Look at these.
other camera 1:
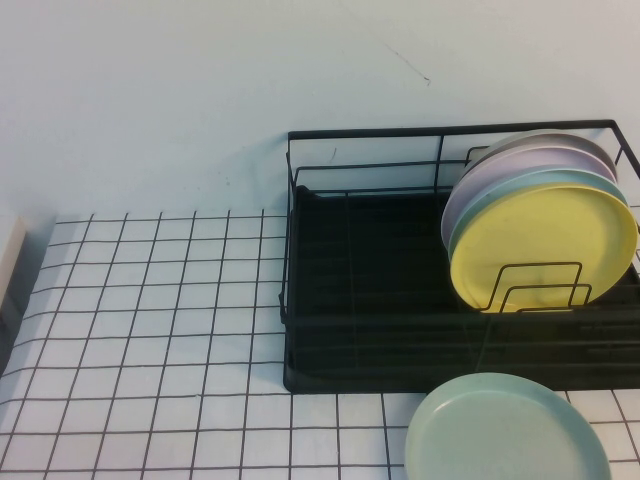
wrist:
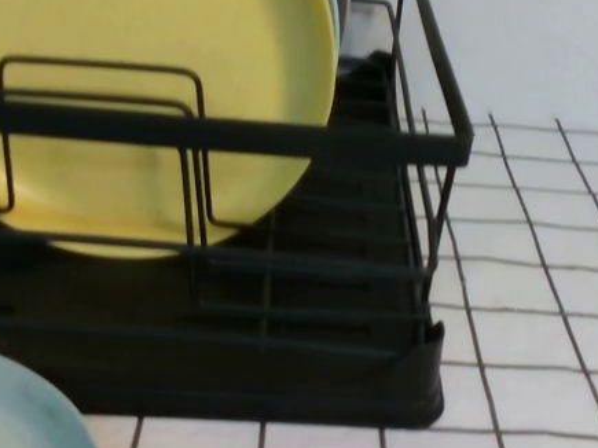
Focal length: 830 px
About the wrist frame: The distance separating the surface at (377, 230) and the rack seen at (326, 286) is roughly 61 mm.
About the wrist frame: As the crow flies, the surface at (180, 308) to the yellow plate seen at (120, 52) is 121 mm.
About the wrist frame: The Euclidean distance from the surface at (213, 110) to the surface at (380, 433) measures 168 mm.
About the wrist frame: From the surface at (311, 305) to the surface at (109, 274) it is 97 mm.
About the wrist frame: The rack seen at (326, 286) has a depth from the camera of 400 mm.
